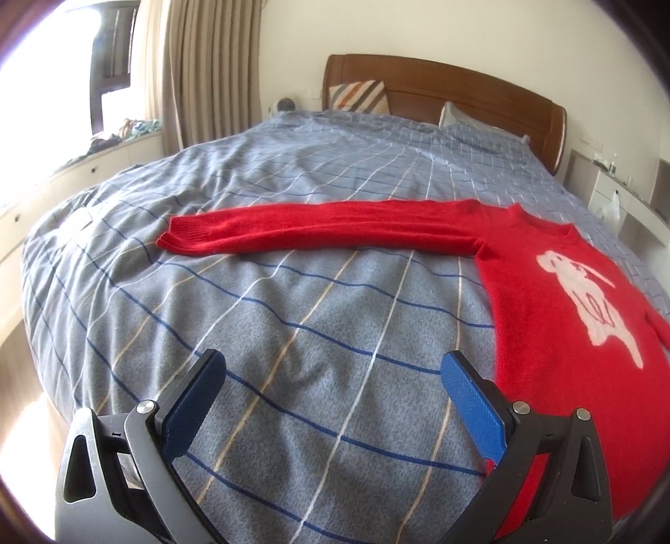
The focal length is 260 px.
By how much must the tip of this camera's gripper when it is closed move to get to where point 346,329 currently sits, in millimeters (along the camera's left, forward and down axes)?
(-9, 26, -2)

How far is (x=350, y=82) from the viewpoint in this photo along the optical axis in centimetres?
146.6

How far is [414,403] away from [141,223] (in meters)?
0.333

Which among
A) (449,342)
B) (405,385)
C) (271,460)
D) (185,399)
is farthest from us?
(449,342)

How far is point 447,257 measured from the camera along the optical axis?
231 millimetres

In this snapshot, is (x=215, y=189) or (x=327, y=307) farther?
(x=215, y=189)

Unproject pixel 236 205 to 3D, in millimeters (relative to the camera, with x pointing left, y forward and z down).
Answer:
(116, 292, -88)

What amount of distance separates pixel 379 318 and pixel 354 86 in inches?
72.29

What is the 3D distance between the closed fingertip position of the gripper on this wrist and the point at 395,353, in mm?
41

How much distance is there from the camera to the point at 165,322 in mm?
140

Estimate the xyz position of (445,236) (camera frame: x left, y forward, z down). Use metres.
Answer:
(-0.114, 0.239, -0.041)

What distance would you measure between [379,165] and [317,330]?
1.393 feet

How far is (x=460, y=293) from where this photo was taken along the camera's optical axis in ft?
0.617

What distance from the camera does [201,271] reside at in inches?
7.33

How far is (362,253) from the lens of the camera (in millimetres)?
221

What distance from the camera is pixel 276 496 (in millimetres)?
84

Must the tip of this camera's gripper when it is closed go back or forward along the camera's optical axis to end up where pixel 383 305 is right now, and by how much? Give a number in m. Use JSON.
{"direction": "forward", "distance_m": 0.042}

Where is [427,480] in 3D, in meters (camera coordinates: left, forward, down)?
(-0.046, 0.090, 0.098)

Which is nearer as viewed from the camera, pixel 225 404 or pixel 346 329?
pixel 225 404

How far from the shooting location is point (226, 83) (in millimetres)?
1507

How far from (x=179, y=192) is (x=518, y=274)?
44.6cm

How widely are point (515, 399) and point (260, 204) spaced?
308 millimetres

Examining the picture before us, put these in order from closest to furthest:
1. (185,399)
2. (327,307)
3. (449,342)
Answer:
1. (185,399)
2. (449,342)
3. (327,307)

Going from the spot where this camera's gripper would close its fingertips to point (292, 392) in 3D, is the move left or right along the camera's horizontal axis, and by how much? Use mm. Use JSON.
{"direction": "left", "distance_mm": 20}

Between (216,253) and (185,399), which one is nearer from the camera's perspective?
(185,399)

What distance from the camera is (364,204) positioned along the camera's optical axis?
0.295 meters

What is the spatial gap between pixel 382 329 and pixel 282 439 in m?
0.088
